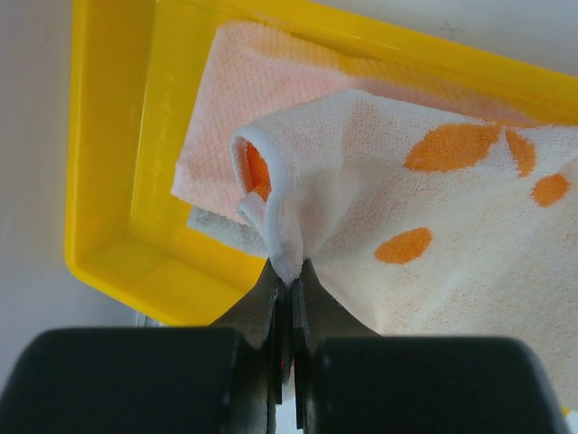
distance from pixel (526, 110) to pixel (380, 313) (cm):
13.1
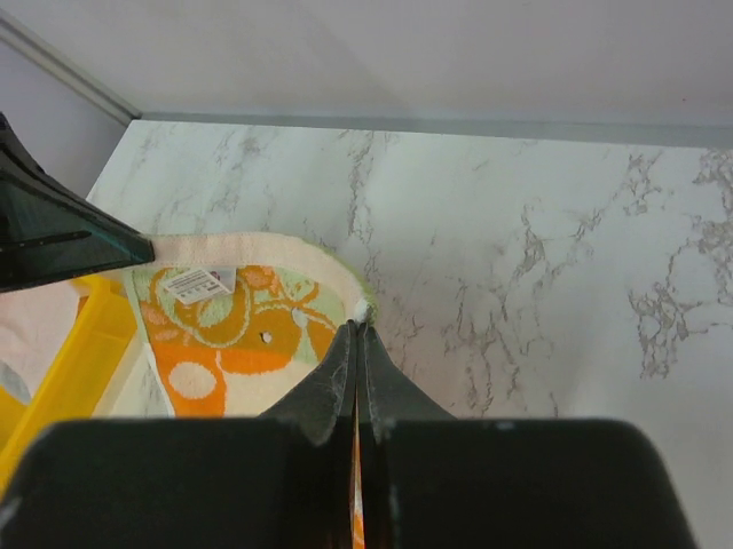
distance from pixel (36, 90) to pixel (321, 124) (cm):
48.4
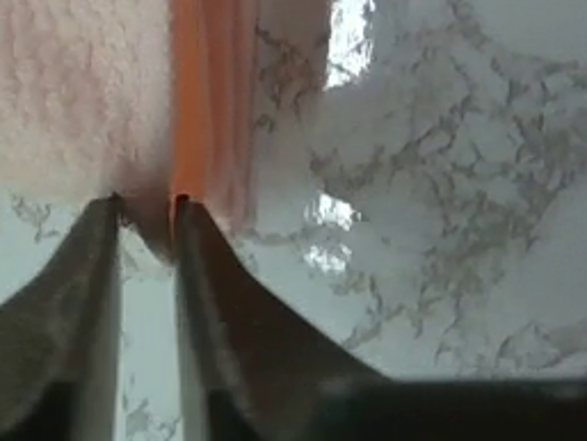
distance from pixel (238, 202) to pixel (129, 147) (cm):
2.7
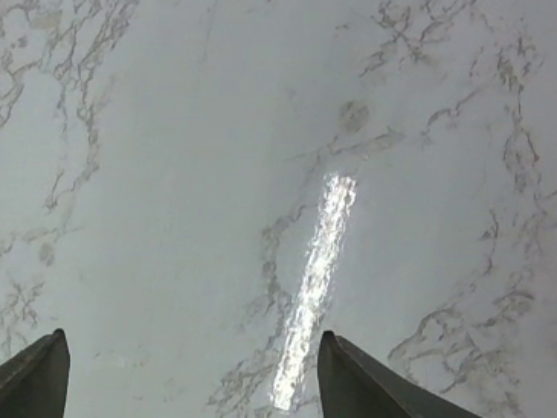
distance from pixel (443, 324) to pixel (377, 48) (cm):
11.5
